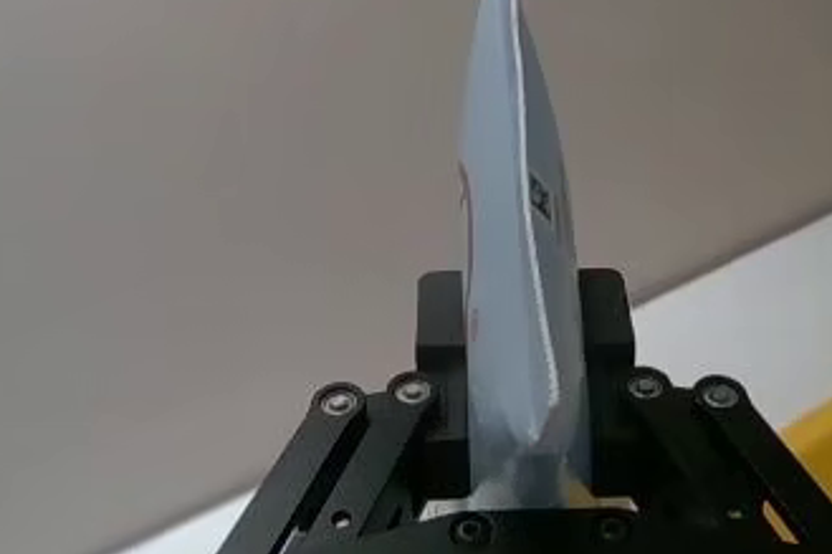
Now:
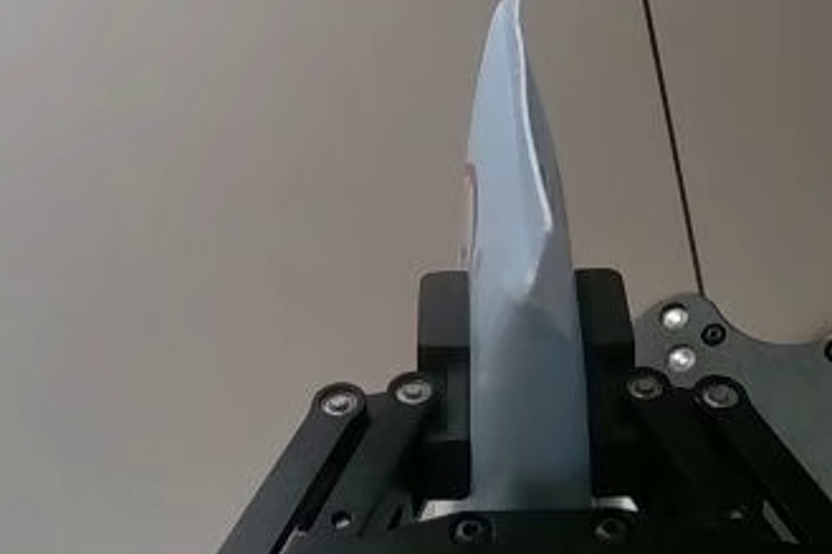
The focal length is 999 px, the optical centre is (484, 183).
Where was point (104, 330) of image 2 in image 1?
[278, 70]
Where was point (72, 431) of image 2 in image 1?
[247, 168]
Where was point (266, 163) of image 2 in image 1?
out of view
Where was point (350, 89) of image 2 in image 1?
out of view
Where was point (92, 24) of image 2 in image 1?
out of view
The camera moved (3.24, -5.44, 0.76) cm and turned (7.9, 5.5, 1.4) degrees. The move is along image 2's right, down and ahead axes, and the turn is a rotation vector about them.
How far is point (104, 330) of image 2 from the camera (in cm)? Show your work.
Match in image 1: (278, 70)
Lens distortion: small
Without the rotation = (278, 70) rotated by (-7.9, -5.5, -1.4) degrees = (176, 214)
Parallax in y = 214 - 330 = -116 px
Pixels from centre = 214 - 183 = 31 px
Depth = (focal length · move down - pixels from centre · move ahead) / parallax = (999 · (-5.44) - 31 · 0.76) / (-116) = (-5434.56 - 23.56) / (-116) = -5458.12 / (-116) = 47.1 cm
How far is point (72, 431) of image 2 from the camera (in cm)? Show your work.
Match in image 1: (247, 168)
Lens distortion: small
Without the rotation = (247, 168) rotated by (-7.9, -5.5, -1.4) degrees = (142, 315)
Parallax in y = 315 - 431 = -116 px
Pixels from centre = 315 - 183 = 132 px
Depth = (focal length · move down - pixels from centre · move ahead) / parallax = (999 · (-5.44) - 132 · 0.76) / (-116) = (-5434.56 - 100.32) / (-116) = -5534.88 / (-116) = 47.7 cm
